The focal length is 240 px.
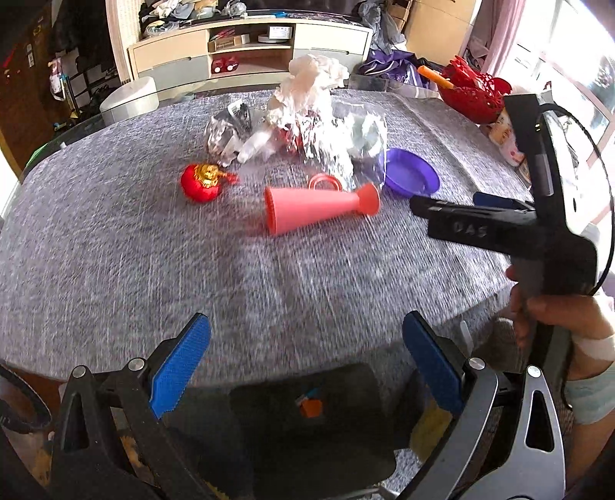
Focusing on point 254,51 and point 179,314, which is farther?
point 254,51

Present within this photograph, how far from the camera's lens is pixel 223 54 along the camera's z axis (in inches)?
41.00

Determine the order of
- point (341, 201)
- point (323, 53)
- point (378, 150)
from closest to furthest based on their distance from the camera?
point (341, 201) < point (378, 150) < point (323, 53)

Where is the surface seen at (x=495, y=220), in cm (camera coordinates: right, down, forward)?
(10.5, -1.5, 10.1)

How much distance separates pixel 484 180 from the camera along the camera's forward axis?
0.270 m

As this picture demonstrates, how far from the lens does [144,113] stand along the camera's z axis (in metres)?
0.279

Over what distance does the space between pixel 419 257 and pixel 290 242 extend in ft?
0.357

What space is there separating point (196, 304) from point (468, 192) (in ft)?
1.034

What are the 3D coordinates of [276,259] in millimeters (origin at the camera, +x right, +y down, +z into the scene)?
(-23, 8, 171)

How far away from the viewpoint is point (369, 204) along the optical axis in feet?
0.605

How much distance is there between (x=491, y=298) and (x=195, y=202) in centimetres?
28.8

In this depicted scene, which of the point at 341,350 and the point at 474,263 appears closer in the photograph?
the point at 341,350

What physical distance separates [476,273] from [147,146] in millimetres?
399

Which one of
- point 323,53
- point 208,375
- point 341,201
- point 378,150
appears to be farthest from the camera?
point 323,53

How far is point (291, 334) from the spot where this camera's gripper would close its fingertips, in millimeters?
27

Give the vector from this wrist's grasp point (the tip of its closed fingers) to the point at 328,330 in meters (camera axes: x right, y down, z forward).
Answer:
(0.013, 0.019, 0.017)

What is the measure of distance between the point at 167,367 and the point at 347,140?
0.228m

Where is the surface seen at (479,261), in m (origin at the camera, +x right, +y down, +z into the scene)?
(0.170, 0.014, 0.191)

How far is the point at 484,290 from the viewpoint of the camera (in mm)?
174

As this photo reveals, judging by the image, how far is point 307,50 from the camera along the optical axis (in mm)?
1041

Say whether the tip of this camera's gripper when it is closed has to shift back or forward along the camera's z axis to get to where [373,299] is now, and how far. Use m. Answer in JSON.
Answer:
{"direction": "forward", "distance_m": 0.033}

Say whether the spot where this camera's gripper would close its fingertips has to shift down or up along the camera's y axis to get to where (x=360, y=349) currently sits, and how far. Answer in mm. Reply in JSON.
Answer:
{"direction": "down", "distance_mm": 32}

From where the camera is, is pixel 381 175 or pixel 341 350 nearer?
pixel 341 350

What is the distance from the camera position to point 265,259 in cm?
17.0

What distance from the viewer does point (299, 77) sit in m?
0.159

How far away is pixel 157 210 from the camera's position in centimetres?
18.3
